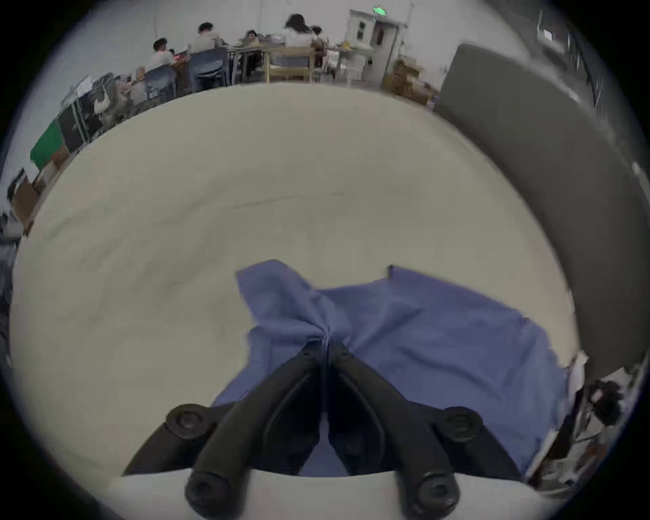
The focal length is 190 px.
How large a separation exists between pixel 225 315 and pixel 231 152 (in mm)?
254

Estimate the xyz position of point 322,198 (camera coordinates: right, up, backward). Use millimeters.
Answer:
(-4, 76, -226)

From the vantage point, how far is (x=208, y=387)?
11.2 cm

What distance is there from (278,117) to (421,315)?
1.487ft

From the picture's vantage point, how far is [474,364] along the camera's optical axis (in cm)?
14.5

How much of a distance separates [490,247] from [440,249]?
0.13 m

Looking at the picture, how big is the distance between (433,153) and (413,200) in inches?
9.66

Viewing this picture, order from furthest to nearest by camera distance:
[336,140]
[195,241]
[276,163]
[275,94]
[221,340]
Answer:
[275,94], [336,140], [276,163], [195,241], [221,340]

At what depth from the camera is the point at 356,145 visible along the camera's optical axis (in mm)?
314

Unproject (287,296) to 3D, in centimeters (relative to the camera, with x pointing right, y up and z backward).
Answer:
(-3.1, -2.9, -15.4)

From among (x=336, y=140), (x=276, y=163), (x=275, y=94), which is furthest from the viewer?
(x=275, y=94)

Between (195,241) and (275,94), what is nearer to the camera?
(195,241)

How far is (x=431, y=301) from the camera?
0.17 metres

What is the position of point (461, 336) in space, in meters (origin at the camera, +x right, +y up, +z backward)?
(0.145, -0.080, -0.163)

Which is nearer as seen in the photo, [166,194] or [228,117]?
[166,194]

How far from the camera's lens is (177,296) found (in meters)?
0.14

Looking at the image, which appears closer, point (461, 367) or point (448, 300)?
point (461, 367)

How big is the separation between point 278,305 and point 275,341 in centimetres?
3.0

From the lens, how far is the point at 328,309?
0.15 meters

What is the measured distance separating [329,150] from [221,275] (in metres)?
0.26

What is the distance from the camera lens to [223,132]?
0.29 metres

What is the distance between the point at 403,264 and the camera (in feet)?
0.65

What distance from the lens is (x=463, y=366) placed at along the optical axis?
0.14 m
